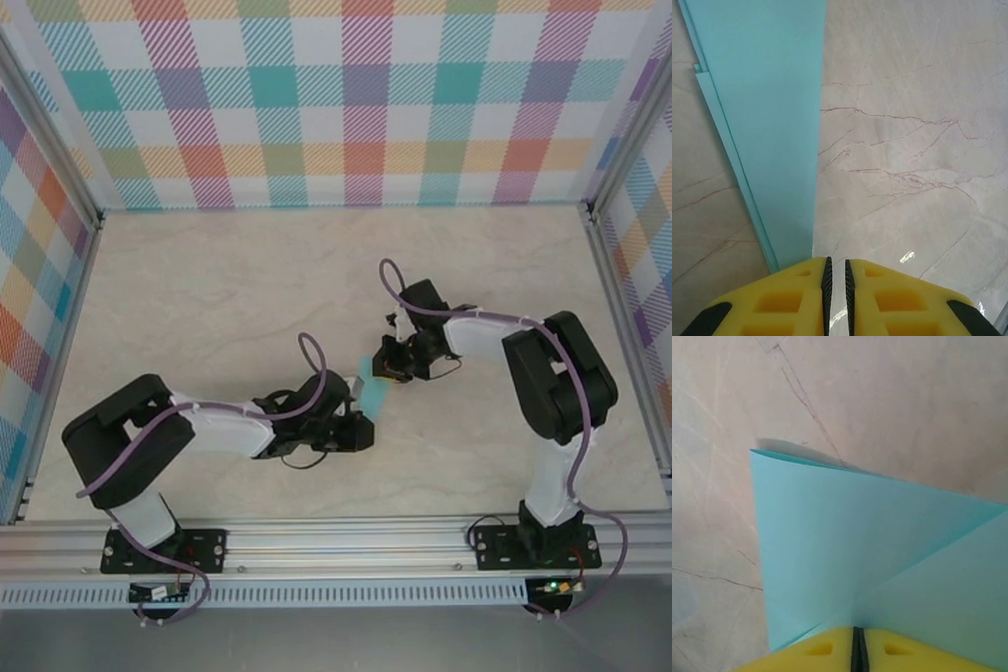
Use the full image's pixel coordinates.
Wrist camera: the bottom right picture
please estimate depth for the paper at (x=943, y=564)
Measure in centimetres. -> Somewhere near 7.1 centimetres.
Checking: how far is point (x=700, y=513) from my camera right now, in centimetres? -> It's about 11.7 centimetres away.
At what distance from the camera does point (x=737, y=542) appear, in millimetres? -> About 111 millimetres.
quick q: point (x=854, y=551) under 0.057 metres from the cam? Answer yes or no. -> No
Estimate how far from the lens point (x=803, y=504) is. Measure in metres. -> Somewhere near 0.087 metres.
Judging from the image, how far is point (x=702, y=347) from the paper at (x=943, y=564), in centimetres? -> I'd say 7.0 centimetres.
